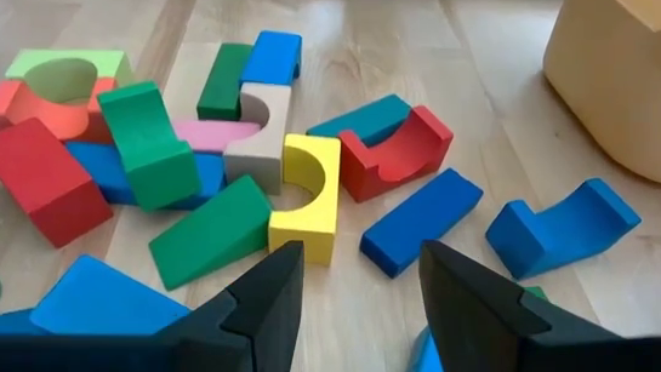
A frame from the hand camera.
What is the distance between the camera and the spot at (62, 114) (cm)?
22.9 cm

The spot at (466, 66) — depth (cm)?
32.0 cm

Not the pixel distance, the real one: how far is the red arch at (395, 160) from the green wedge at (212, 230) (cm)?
11.0 cm

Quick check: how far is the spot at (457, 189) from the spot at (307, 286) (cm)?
9.6 cm

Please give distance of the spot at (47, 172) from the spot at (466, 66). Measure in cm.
29.4 cm

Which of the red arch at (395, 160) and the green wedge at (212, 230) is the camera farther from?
the red arch

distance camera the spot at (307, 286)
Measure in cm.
18.4 cm

